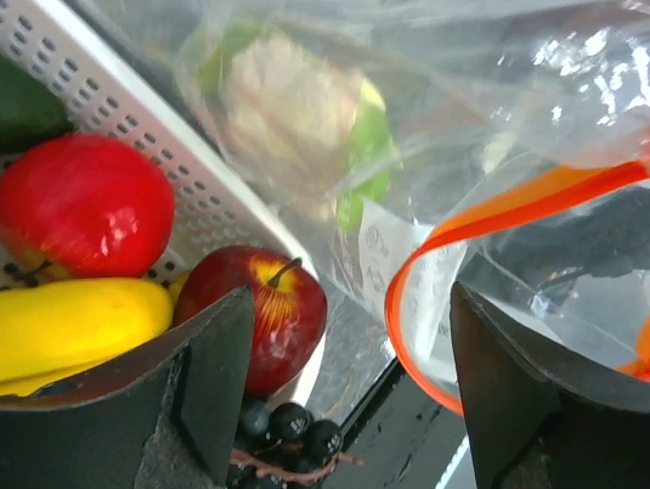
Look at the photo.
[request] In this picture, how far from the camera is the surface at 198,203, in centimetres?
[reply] 27.3 centimetres or so.
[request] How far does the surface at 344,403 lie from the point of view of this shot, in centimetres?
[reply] Approximately 40.2 centimetres.
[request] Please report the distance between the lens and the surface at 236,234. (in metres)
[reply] I'd estimate 0.281 metres.
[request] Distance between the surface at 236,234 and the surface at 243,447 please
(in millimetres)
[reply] I get 116 millimetres.
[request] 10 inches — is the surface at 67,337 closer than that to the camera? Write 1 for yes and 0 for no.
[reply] 1
